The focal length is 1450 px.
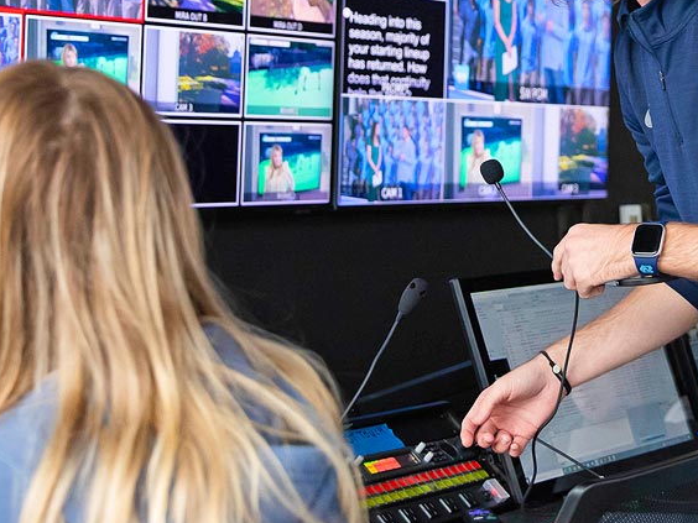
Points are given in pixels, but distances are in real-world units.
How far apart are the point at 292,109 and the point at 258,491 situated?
85.2 inches

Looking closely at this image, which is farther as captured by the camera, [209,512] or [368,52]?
[368,52]

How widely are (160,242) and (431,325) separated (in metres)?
2.53

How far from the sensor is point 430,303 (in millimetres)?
3772

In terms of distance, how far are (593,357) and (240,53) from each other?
132 cm

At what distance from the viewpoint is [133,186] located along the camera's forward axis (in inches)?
49.4

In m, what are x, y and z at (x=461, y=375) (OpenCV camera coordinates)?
(0.29, 0.29, 3.70)

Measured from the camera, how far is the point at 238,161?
3200mm

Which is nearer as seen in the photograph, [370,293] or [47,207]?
[47,207]

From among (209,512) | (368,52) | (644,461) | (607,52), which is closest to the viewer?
(209,512)

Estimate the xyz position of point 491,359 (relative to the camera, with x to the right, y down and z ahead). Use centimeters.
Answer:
(26, 17, 259)

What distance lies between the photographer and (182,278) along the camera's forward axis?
1290 mm

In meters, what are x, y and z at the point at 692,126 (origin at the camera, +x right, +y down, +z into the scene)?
(0.46, -0.18, 1.92)

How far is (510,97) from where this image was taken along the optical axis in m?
3.88

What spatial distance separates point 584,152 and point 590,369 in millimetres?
2053

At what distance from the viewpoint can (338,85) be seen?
11.2ft

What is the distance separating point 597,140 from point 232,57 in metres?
1.42

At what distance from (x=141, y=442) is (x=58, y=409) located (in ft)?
0.23

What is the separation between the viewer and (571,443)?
2.66 meters

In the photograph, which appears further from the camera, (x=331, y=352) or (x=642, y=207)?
(x=642, y=207)

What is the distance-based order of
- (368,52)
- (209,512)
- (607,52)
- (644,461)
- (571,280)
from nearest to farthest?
(209,512), (571,280), (644,461), (368,52), (607,52)

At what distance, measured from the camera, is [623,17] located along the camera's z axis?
6.81 feet

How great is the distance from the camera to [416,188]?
3.62 m
